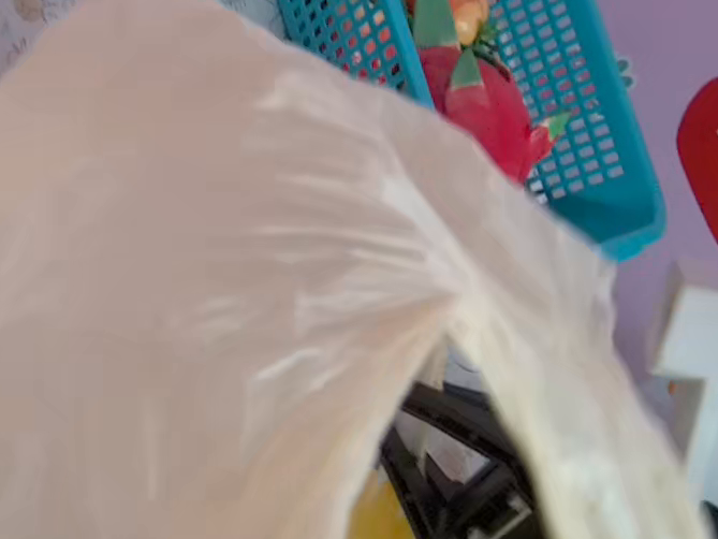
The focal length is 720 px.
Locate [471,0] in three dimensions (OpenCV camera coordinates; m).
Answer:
(0.079, -0.199, 0.627)

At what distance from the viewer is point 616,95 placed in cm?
63.1

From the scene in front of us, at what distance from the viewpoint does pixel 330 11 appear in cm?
49.5

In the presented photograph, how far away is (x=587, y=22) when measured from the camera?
2.077 feet

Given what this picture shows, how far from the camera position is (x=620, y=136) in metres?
0.631

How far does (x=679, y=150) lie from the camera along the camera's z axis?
755 millimetres

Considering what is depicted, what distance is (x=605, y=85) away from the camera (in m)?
0.633

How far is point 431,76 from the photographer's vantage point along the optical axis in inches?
20.94

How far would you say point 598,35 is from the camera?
0.632 meters

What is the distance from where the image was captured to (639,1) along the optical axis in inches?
30.19

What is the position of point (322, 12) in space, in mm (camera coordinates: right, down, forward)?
(-29, -160, 499)
